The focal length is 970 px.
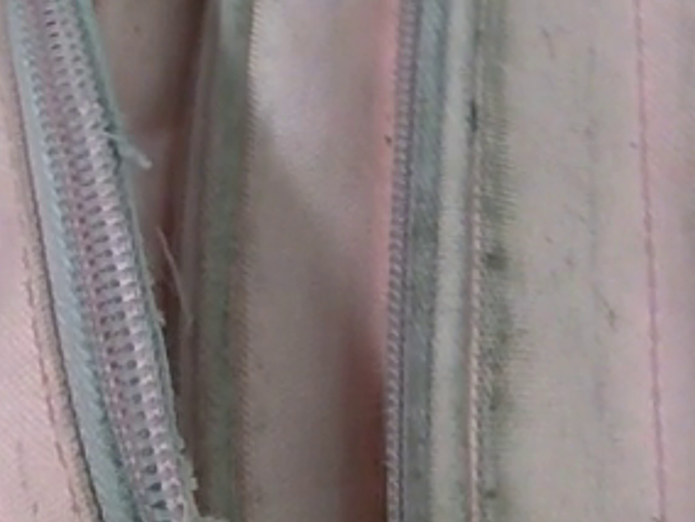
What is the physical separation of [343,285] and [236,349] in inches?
0.71

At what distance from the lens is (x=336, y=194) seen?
133 mm

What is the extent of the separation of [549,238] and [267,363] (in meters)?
0.041

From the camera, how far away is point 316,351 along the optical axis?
0.127 m

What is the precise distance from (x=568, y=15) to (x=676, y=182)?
28 millimetres

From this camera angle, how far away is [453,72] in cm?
13.6

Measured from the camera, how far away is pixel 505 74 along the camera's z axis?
13.7 centimetres

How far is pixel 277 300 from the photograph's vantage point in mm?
126

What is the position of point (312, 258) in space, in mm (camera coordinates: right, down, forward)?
(-5, 0, 130)

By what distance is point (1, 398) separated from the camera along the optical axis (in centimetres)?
10.6

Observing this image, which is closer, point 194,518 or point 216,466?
point 194,518

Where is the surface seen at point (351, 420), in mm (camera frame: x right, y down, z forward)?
(0, 21, 128)

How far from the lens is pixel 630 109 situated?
14.1 cm

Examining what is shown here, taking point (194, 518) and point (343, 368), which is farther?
point (343, 368)

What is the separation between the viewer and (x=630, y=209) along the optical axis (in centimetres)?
13.7

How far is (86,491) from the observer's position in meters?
0.097

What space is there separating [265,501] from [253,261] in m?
0.031

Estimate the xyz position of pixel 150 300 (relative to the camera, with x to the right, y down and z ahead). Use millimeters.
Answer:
(-20, 4, 94)

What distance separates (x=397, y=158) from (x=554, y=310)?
0.029m

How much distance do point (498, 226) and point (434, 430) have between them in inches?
1.11

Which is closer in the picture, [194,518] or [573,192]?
[194,518]
